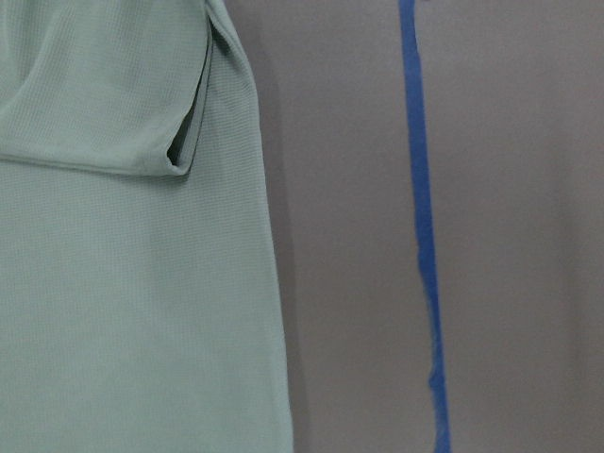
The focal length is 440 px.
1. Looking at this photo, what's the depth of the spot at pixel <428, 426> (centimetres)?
24.6cm.
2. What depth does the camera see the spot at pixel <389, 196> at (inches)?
9.9in.
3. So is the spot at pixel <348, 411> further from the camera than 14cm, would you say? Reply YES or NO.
YES.
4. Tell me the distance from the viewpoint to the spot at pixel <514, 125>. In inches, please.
9.6in.
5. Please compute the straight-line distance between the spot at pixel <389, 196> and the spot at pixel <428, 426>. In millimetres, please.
132mm.
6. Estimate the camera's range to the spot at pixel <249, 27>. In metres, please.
0.266m.
